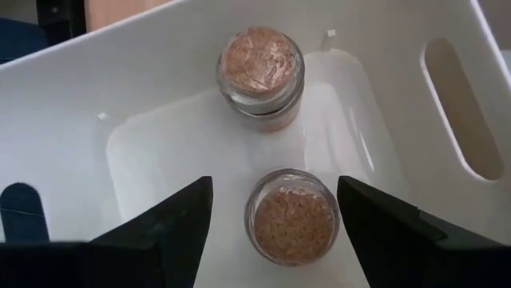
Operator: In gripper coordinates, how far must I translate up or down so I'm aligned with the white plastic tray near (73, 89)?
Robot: It's 0.037 m up in the gripper's frame.
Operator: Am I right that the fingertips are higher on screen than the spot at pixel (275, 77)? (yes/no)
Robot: No.
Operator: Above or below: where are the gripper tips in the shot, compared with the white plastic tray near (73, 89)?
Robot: The gripper tips appear below the white plastic tray near (73, 89) in the shot.
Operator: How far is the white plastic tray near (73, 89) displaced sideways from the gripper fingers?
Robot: Maybe 0.095 m to the left.
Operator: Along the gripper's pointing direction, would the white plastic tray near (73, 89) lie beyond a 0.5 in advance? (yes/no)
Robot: yes
